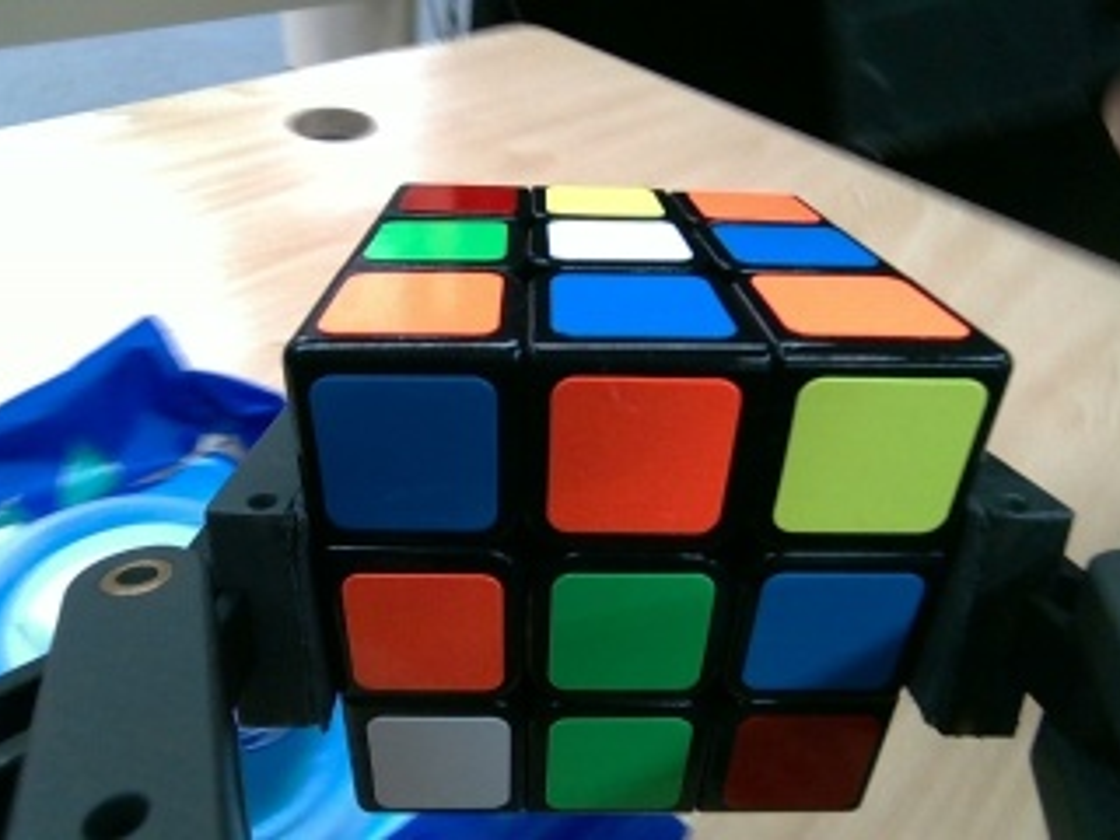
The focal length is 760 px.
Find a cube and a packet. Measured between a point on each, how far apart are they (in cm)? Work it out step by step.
Cube: at (642, 488), depth ≈ 6.6 cm
Packet: at (5, 509), depth ≈ 20.0 cm
Offset across the image ≈ 14.8 cm
Depth offset = 20.0 − 6.6 = 13.4 cm
Total distance = √(offset across the image² + depth offset²) = √(14.8² + 13.4²) = 20.0 cm
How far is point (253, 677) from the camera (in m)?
0.07
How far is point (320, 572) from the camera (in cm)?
7.1
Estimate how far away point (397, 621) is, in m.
0.07
